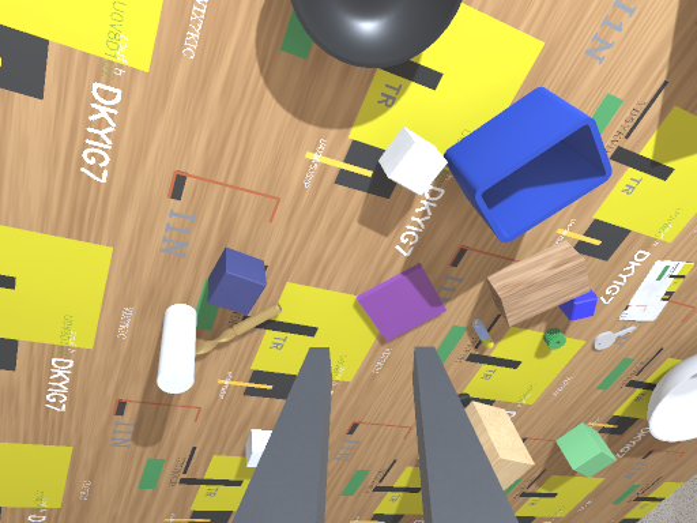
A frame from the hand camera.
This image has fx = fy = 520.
### Ranking the cylinder at (177, 349) and the tile at (402, 303) by distance from the camera, which comes out farther?
1) the tile 2) the cylinder
1

### Compute the depth of the battery at (482, 334) in camera coordinates.
1) 26.3 cm 2) 55.8 cm
2

### Tell me the distance from the viewpoint to the block at (539, 282).
1) 49.3 cm 2) 26.6 cm 3) 91.4 cm
1

